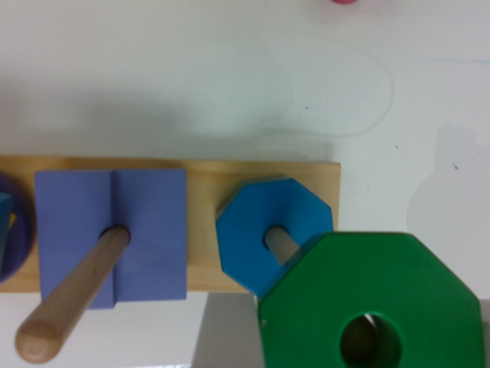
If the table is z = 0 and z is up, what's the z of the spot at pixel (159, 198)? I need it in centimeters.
4.9

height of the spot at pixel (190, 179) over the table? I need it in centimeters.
1.7

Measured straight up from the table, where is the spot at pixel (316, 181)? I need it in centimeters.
1.5

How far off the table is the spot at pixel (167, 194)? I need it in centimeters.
4.8

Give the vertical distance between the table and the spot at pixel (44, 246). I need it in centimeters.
5.8

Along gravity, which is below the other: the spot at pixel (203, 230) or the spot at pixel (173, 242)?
spot at pixel (203, 230)

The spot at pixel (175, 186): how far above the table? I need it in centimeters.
4.8

